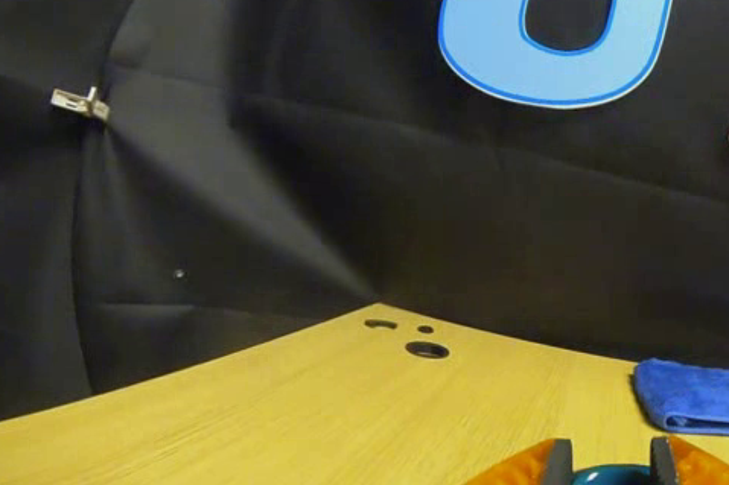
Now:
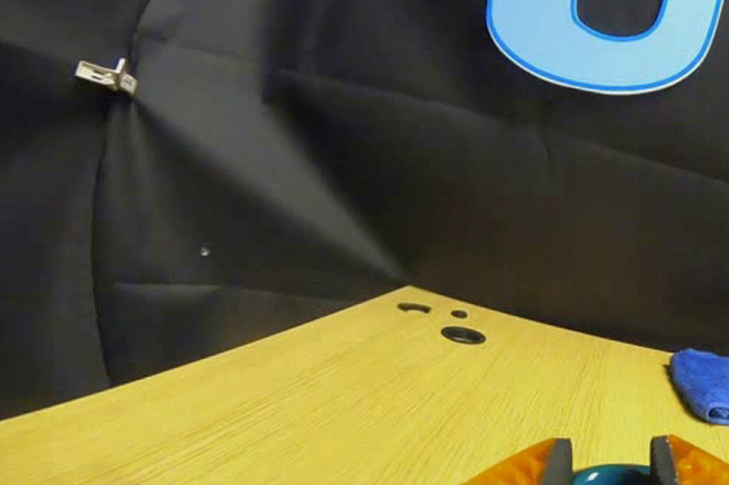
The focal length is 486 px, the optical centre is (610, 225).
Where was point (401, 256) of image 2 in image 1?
[367, 274]
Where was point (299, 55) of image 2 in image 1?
[263, 79]
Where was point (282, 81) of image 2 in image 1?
[247, 105]
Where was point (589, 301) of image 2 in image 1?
[551, 313]
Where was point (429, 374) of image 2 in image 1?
[395, 387]
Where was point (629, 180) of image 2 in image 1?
[583, 192]
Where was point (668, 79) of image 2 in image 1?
[618, 91]
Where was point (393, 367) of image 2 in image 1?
[359, 380]
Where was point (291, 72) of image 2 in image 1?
[256, 96]
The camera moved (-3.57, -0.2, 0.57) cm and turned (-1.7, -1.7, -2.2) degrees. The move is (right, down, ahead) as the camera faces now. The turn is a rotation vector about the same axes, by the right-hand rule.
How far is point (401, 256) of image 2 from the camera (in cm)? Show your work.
In image 1: (367, 274)
Lens distortion: too large to triangulate
Depth ≈ 63.1 cm
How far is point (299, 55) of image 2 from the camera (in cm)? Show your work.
In image 1: (263, 79)
Lens distortion: too large to triangulate
Depth ≈ 51.2 cm
